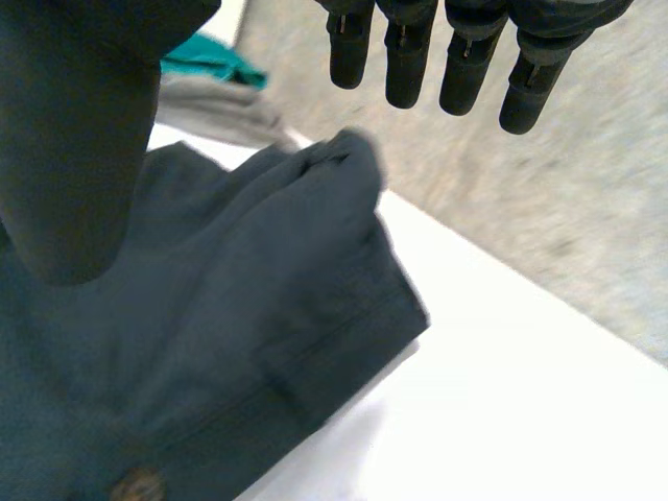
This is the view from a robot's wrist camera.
1. Is it the surface at <515, 412> or the surface at <455, 265> that's farther from the camera?
The surface at <455, 265>.
2. Can you tell how far the surface at <507, 227> is from the camera?
Around 63.8 centimetres.
3. distance from camera to the surface at <647, 41>?
Around 50.0 centimetres.
4. what is distance of the surface at <168, 100> to the camera
Around 56.1 centimetres.
5. From the camera's viewpoint, is the surface at <375, 458> closer in than the surface at <488, 346>? (yes/no)
Yes.
